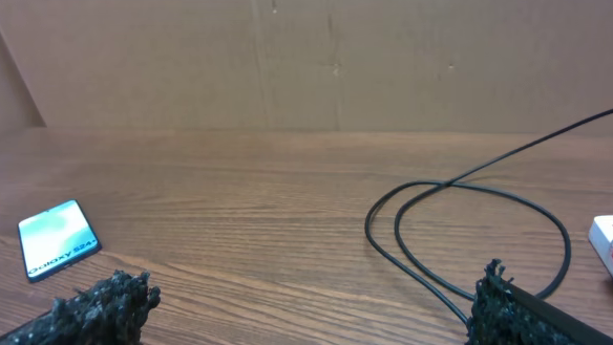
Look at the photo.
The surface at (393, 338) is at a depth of 10.8 in.
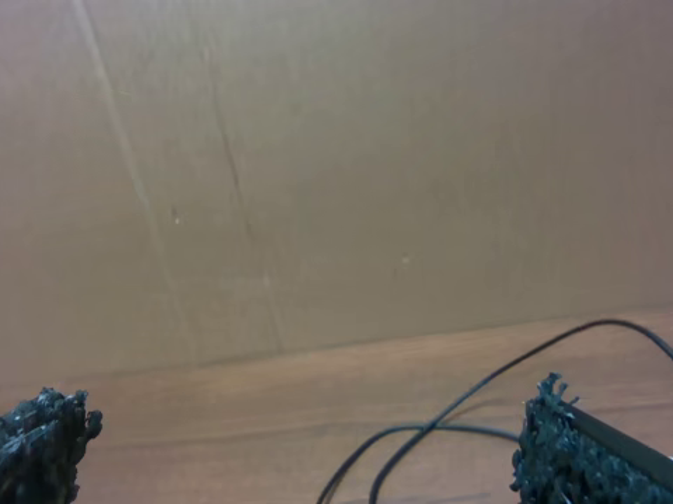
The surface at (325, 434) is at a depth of 19.4 in.
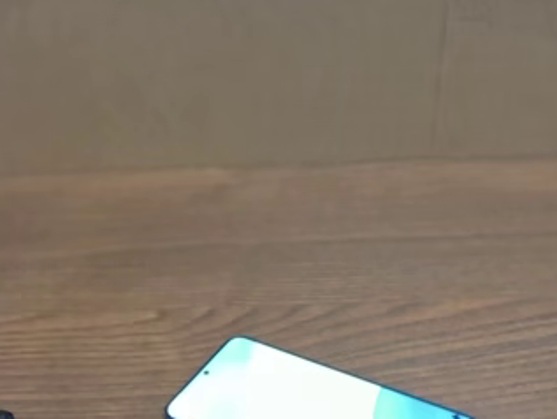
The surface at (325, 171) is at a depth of 23.3 in.
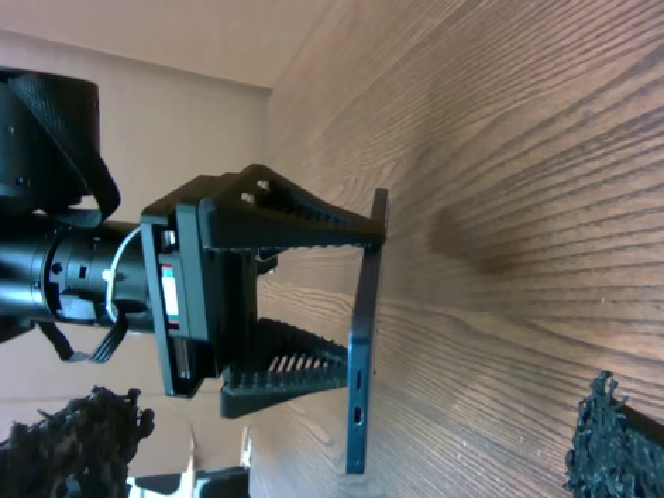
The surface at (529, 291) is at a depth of 9.4 in.
